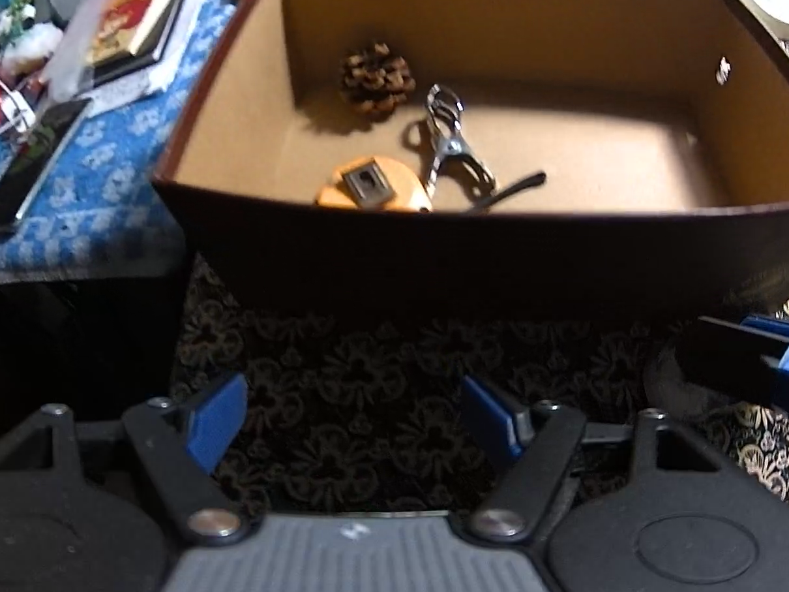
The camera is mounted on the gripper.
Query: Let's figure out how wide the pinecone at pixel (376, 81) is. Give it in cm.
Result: 4.8 cm
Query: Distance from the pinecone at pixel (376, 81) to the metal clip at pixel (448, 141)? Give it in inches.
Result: 2.4 in
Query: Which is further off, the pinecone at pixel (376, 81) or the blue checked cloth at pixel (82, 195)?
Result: the blue checked cloth
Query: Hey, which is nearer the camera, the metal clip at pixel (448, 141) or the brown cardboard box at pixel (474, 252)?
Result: the brown cardboard box
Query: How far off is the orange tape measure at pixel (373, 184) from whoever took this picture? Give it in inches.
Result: 10.4 in
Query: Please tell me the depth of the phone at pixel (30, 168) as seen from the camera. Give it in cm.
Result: 37.4 cm
